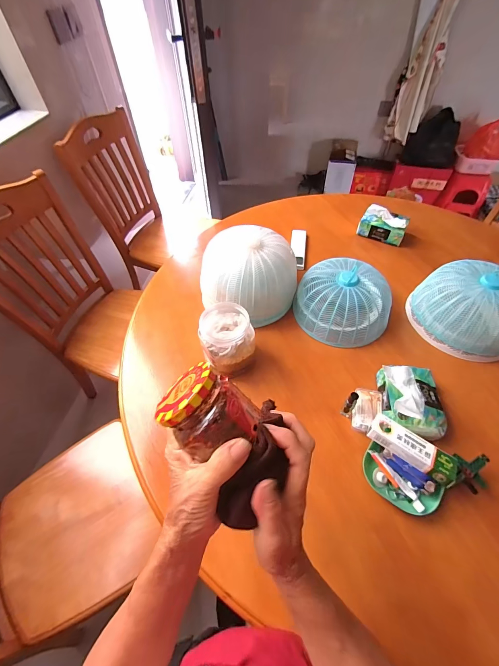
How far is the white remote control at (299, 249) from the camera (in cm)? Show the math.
Opposite edges: (300, 230), (297, 269)
Real size parallel to the image plane: about 12.1 cm
Size in the image = sqrt((300 - 297)^2 + (269 - 230)^2) = 39 px
Focal length: about 300 px
Depth = focal length * real size / size in the image = 300 * 12.1 / 39 = 93.1 cm
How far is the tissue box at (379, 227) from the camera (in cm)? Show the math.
Opposite edges: (361, 218), (405, 234)
Real size parallel to the image plane: about 14.6 cm
Size in the image = sqrt((405 - 361)^2 + (234 - 218)^2) = 47 px
Depth = focal length * real size / size in the image = 300 * 14.6 / 47 = 93.2 cm
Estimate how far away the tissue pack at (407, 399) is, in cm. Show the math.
Opposite edges: (426, 368), (426, 440)
Real size parallel to the image plane: about 14.0 cm
Size in the image = 440 - 368 = 72 px
Depth = focal length * real size / size in the image = 300 * 14.0 / 72 = 58.3 cm
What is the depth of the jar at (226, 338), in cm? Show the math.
Opposite edges: (227, 302), (227, 375)
Real size parallel to the image plane: about 15.6 cm
Size in the image = 375 - 302 = 73 px
Depth = focal length * real size / size in the image = 300 * 15.6 / 73 = 64.1 cm
